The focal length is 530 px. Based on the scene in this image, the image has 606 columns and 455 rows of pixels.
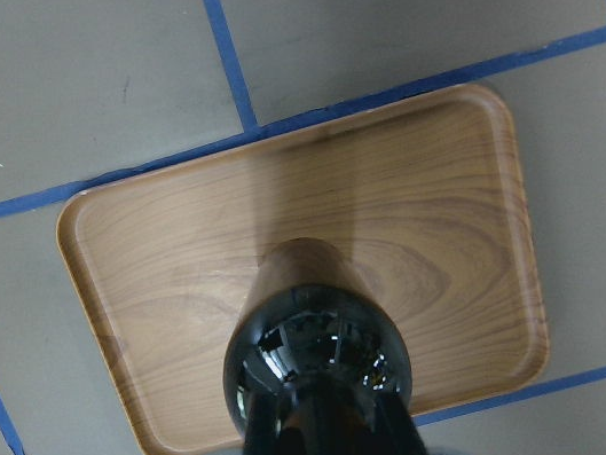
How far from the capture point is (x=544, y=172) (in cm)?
36.6

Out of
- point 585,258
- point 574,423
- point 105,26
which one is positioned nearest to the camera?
point 105,26

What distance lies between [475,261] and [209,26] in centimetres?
23.8

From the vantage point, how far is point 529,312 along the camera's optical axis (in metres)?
0.39

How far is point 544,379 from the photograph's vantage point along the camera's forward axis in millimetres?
405

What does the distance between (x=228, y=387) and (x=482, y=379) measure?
0.851ft

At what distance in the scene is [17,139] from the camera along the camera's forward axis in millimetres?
343

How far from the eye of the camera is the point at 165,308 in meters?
0.37

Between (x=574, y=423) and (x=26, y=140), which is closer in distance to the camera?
(x=26, y=140)

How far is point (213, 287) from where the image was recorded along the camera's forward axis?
0.37m

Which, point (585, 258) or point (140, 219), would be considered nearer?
point (140, 219)

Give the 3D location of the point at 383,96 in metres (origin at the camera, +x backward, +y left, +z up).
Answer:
(-0.348, -0.052, 0.085)

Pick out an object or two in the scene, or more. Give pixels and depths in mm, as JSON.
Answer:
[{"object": "tray", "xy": [431, 222], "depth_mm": 369}]

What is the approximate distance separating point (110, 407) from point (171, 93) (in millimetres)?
235

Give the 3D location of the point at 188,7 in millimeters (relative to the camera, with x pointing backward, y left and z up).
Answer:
(-329, 71, 136)

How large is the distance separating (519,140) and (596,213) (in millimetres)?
78

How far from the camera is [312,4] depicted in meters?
0.33

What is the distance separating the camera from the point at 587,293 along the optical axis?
39.0cm
